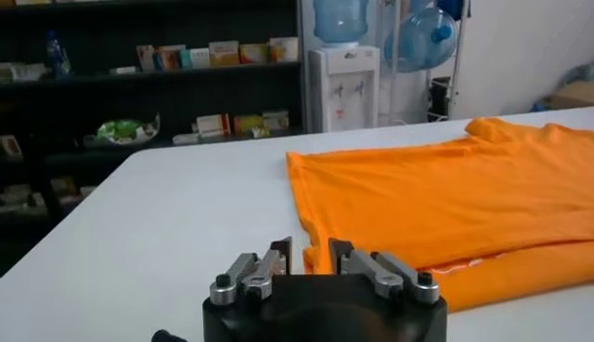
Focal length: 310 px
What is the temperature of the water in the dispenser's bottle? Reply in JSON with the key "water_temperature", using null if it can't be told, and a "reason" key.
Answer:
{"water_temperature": null, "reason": "The temperature of the water can't be told from a photo."}
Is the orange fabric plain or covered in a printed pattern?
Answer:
Mostly plain
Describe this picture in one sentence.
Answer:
A gripper points toward an orange garment lying on a white table, with dark shelves of small boxes and a water dispenser in the background.
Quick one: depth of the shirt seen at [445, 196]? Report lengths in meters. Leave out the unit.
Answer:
0.36
